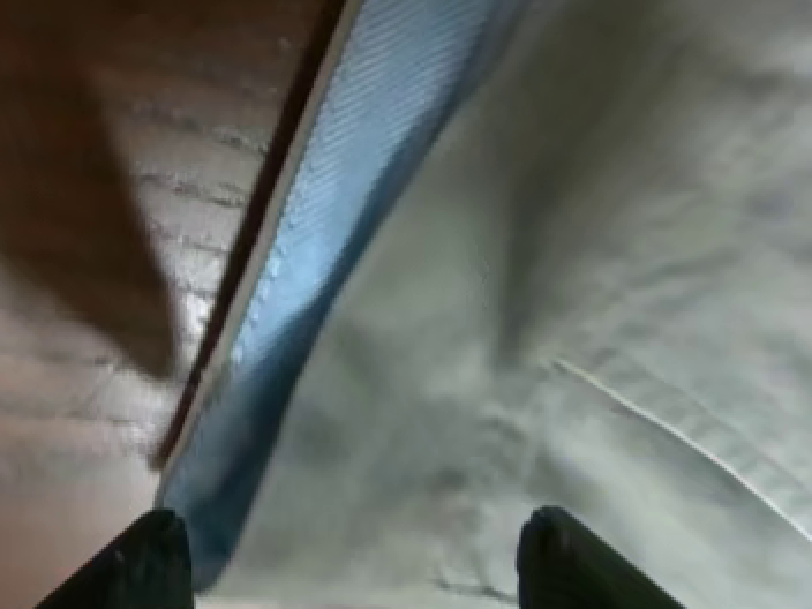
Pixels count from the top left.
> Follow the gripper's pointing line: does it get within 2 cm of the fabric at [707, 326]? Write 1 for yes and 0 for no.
0
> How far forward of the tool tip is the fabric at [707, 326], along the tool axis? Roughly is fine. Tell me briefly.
Roughly 4 cm.
